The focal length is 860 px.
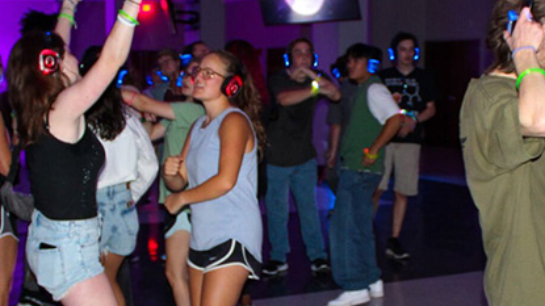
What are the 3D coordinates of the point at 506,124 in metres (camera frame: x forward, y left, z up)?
(2.16, -0.59, 0.07)

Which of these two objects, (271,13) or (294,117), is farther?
(271,13)

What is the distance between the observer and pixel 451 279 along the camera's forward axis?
607 cm

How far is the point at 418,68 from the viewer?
7060 mm

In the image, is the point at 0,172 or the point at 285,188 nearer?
the point at 0,172

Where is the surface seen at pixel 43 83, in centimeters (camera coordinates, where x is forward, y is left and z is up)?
(306, 80, 24)

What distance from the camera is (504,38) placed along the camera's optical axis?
2.39m

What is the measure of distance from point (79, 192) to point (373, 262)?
9.42 ft

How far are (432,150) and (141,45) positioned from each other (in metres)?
6.00

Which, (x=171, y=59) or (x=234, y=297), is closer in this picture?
(x=234, y=297)

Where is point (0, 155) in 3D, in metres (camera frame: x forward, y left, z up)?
(3.76, 1.17, -0.01)

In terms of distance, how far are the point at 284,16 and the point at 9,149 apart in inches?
296

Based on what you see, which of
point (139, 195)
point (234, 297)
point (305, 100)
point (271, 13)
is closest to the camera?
point (234, 297)

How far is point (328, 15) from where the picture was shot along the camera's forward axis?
404 inches

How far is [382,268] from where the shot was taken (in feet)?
21.3

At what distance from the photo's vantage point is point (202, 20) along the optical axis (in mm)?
14204

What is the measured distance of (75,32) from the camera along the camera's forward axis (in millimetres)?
22345

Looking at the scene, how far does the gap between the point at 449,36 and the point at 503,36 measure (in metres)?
15.4

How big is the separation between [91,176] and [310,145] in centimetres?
350

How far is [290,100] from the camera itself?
5.57 meters

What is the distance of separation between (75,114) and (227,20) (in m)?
21.4

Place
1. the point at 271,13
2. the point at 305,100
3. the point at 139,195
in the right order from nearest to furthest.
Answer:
the point at 139,195 → the point at 305,100 → the point at 271,13

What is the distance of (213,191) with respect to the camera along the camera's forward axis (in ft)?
10.6
